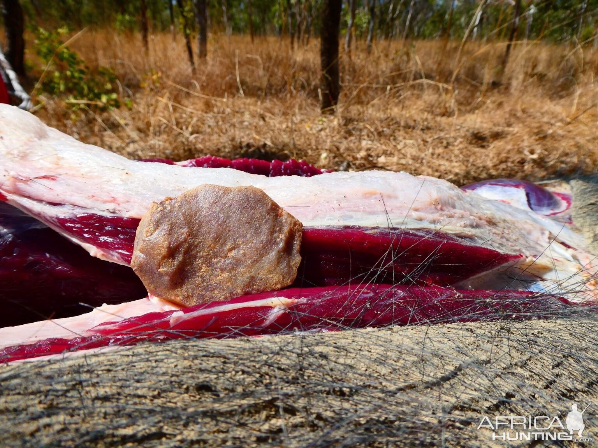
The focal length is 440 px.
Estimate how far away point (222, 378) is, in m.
0.792
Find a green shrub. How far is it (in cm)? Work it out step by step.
Position in the image: (73, 74)
Edges: (34, 32), (111, 107)
Size in pixels = √((111 - 34)² + (107 - 32)²) = 107 px
Physical size ≈ 70.0 cm
Distance from the camera = focal length × physical size / size in pixels = 440 × 70.0 / 107 = 287.9 cm
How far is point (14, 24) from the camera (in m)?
2.767
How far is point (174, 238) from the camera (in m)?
1.041
